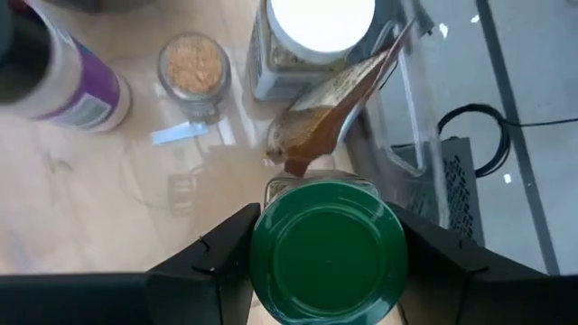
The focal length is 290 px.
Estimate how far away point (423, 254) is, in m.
0.073
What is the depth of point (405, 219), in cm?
8.7
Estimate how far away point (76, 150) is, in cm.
19.5
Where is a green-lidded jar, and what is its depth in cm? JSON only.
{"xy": [330, 249], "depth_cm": 7.4}
